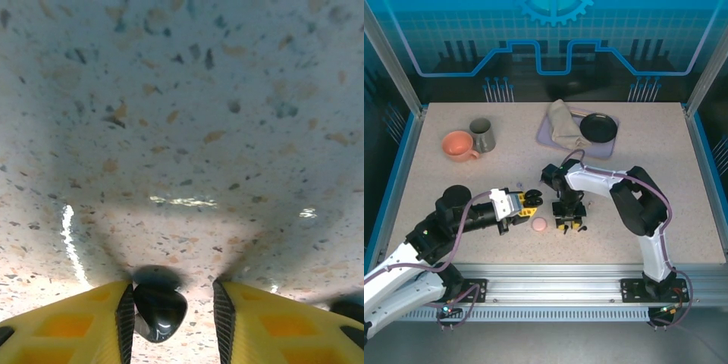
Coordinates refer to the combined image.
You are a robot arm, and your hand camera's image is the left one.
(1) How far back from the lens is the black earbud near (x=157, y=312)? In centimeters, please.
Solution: 8.6cm
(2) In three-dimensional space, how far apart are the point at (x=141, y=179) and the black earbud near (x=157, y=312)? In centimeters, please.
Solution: 4.6cm
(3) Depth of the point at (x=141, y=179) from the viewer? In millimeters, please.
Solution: 62mm
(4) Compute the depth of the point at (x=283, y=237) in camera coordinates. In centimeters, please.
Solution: 7.4cm
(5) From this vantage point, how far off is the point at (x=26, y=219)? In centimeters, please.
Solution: 7.1cm
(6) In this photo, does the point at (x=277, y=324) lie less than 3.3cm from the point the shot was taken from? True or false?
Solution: False
